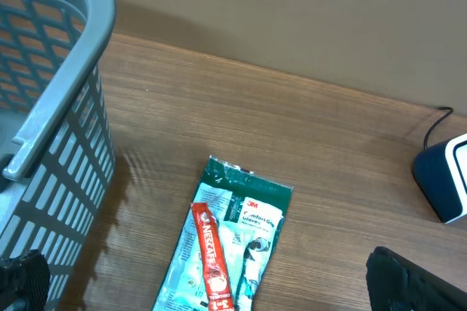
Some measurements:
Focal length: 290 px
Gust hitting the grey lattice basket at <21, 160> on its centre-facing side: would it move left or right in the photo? Left.
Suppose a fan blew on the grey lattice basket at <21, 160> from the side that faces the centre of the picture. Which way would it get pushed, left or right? Left.
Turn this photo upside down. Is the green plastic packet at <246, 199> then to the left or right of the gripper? Left.
